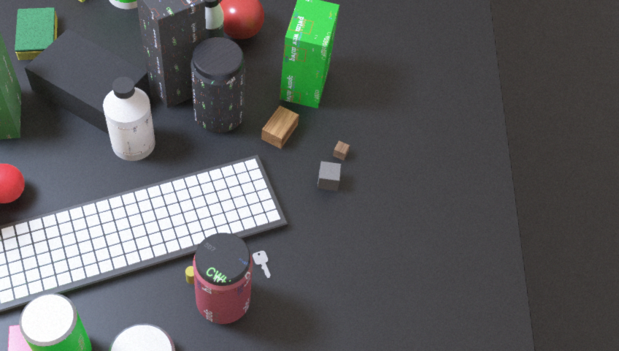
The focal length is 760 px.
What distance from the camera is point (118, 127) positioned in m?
1.091

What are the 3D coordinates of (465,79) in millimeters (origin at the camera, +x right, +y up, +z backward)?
(271, 167, -1313)

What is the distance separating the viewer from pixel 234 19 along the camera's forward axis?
1258mm

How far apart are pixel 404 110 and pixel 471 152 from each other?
13.3 centimetres

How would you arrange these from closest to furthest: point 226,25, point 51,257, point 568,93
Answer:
point 51,257
point 226,25
point 568,93

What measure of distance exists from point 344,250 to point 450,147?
0.872 ft

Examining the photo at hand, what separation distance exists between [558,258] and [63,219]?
1.360 meters

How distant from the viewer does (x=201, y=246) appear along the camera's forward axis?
94.2cm

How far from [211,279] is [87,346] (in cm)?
19.2

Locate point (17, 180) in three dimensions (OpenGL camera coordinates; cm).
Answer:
(-41.5, -0.8, -107.3)

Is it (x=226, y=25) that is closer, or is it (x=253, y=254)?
(x=253, y=254)

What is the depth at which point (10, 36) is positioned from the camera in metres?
1.271

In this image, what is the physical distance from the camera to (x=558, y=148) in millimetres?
2177

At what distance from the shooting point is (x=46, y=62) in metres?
1.178

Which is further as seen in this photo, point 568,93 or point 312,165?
point 568,93

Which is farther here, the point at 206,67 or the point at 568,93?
the point at 568,93

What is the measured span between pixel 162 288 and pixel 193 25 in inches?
14.99

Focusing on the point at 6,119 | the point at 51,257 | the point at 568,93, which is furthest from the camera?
the point at 568,93

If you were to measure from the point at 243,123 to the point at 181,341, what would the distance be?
0.374 meters

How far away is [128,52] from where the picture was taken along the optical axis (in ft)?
4.187

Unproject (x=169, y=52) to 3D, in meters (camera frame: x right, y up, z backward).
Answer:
(-0.207, 0.182, -1.118)

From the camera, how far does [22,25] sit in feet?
4.108

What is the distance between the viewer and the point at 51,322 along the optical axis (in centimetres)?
88.7
